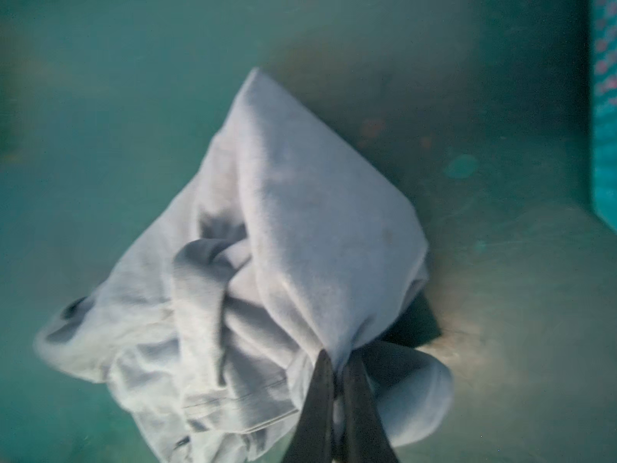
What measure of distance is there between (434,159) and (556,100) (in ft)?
0.249

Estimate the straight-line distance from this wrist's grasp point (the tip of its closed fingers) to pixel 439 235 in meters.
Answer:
0.127

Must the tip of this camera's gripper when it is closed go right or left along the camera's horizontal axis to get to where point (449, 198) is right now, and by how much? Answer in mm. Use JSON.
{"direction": "right", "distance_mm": 91}

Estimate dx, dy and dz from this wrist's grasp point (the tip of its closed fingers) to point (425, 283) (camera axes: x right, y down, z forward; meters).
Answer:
(0.080, -0.009, 0.091)

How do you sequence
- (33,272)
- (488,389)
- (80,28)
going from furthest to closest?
(33,272), (80,28), (488,389)

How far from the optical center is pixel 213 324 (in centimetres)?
19.9

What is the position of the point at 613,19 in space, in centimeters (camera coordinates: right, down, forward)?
(14.7, -9.5, 10.5)

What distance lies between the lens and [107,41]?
0.260 meters

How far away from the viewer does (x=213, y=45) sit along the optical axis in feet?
0.719

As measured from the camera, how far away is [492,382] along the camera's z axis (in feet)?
0.600

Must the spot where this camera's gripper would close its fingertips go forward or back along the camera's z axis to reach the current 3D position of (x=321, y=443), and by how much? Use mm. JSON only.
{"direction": "back", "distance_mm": 37}

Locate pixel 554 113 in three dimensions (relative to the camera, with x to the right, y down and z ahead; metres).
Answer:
(0.152, -0.068, 0.142)

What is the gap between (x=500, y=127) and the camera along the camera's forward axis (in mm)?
154

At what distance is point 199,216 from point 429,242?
19.1 cm

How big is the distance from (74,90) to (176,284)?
0.796 feet

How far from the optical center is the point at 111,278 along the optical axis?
10.28 inches

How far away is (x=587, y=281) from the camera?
0.151m

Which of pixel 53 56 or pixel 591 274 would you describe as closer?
pixel 591 274

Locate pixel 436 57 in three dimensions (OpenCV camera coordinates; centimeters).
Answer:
(8.6, -10.9, 16.0)

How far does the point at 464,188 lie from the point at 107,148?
33.6cm

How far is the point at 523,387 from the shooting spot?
0.176 m

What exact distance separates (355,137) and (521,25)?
0.118m

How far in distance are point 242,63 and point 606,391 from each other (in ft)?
1.121

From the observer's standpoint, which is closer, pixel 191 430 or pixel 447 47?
pixel 447 47

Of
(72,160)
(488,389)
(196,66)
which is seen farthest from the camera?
(72,160)

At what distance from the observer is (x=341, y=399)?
82mm

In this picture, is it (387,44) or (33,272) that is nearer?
(387,44)
